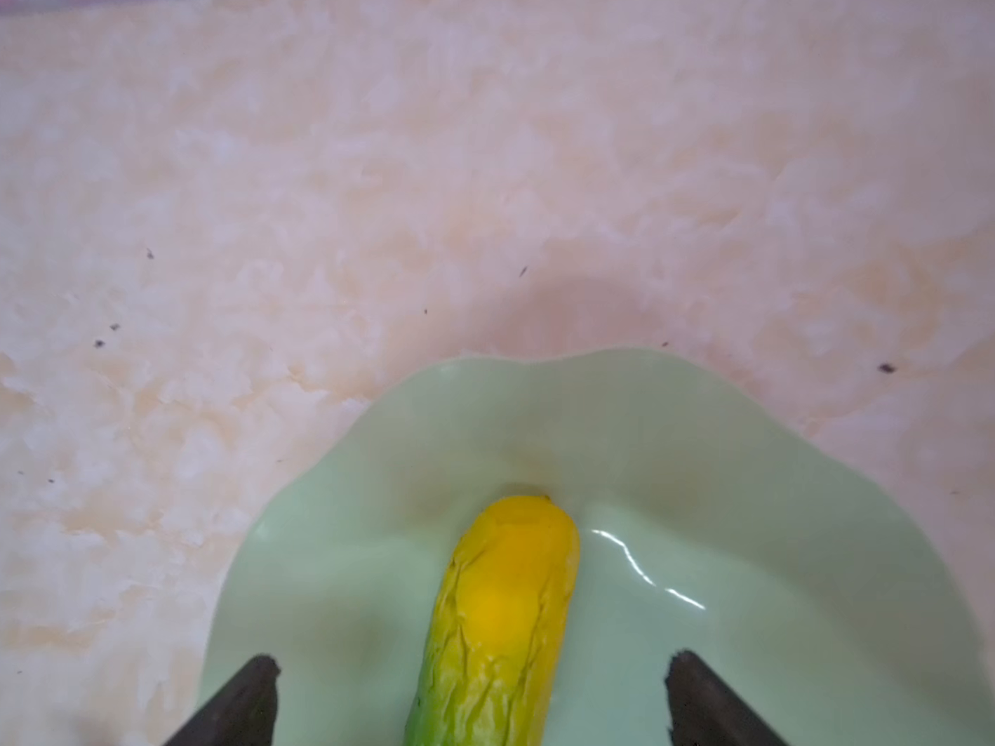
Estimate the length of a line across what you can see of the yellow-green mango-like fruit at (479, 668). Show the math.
Physical size: about 4.1 cm
Edges: (425, 654), (550, 686)
Apparent size = sqrt((550 - 425)^2 + (686 - 654)^2) = 129 px
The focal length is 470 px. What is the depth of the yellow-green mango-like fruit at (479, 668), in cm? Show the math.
Depth = focal length * physical size / apparent size = 470 * 4.1 / 129 = 14.9 cm
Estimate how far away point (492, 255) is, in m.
0.23
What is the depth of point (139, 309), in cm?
25.2
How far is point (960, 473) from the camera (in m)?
0.18
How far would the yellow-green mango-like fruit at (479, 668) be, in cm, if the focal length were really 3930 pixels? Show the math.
Depth = focal length * physical size / apparent size = 3930 * 4.1 / 129 = 124.9 cm
